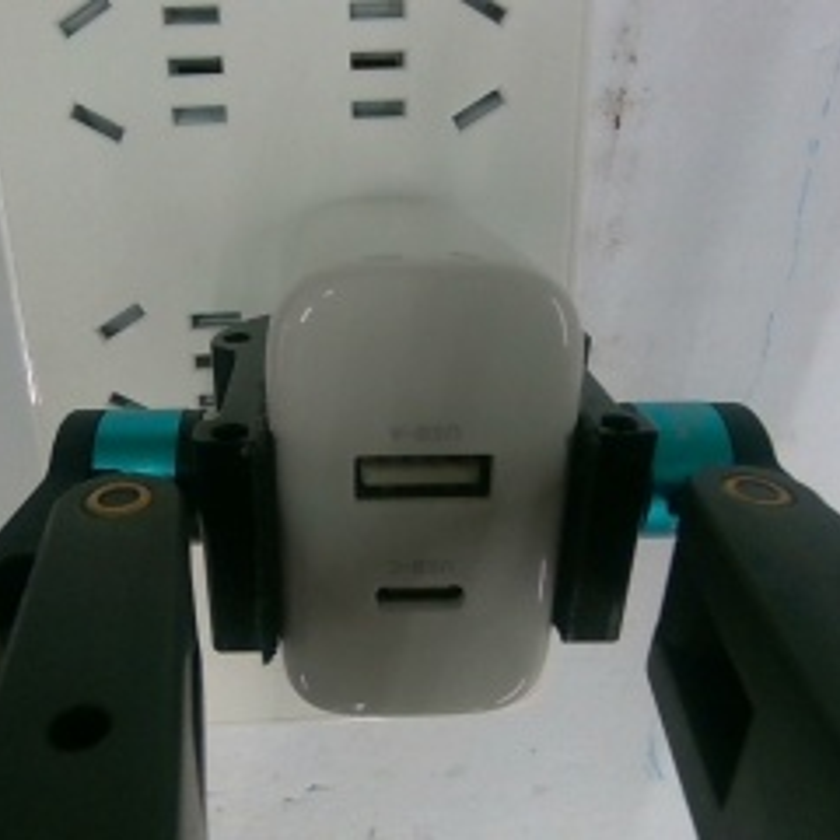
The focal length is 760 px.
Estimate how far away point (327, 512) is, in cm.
8.9
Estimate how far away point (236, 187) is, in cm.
11.0
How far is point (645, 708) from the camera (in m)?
0.180
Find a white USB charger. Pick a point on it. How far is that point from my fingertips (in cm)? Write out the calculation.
Where the fingertips would meet: pixel (391, 463), depth ≈ 11.2 cm
White USB charger: pixel (414, 509), depth ≈ 8.8 cm
Forward = object depth - fingertip depth = 8.8 - 11.2 = -2.4 cm
Right of the fingertips ≈ 0.1 cm
Down from the fingertips ≈ 0.4 cm
Straight-line distance = sqrt(forward^2 + right^2 + down^2) = sqrt((-2.4)^2 + 0.1^2 + 0.4^2) = 2.4 cm
